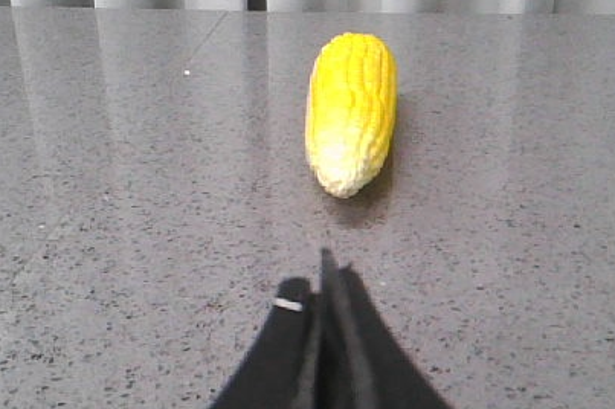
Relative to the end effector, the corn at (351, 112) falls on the right.
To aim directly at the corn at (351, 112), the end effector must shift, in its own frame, down.
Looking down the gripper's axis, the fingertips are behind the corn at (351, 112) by 0.249m.
